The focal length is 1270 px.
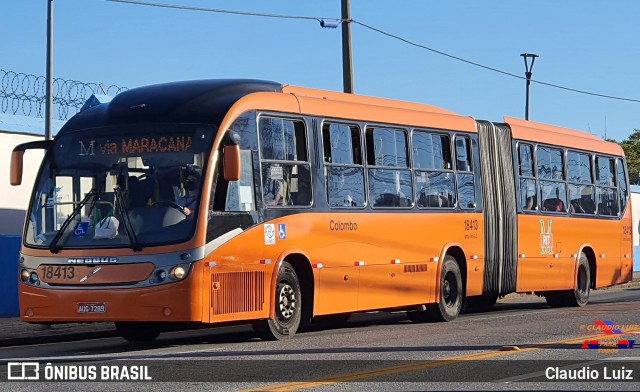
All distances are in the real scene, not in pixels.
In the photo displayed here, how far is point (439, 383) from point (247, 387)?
68.8 inches

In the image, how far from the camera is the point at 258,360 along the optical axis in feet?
45.2

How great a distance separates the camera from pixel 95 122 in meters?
16.7

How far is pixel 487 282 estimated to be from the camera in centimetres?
2297

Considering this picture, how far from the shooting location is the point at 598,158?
28094mm

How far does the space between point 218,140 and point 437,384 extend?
563 centimetres

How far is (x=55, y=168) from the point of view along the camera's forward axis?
54.6 feet

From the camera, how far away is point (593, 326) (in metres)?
18.9

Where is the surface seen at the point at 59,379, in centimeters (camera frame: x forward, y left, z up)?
(1218, 250, -176)

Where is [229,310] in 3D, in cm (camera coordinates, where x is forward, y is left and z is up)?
(1583, 113, -143)

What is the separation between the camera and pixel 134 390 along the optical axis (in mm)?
11094

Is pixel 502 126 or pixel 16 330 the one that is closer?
pixel 16 330

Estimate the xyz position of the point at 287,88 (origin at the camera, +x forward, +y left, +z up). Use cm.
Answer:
(1800, 46, 153)

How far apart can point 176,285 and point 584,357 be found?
4.86m

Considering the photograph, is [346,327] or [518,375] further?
[346,327]

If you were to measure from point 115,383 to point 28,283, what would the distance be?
16.0ft

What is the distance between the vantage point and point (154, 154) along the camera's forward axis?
16.0 metres

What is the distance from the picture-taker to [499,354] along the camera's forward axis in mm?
14062

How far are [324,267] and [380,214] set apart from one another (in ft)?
6.32

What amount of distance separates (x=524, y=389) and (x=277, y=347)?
16.9ft

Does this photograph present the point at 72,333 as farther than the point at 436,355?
Yes

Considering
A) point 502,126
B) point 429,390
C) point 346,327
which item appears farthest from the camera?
point 502,126

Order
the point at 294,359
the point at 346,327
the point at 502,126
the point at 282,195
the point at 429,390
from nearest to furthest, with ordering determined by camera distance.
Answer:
the point at 429,390, the point at 294,359, the point at 282,195, the point at 346,327, the point at 502,126
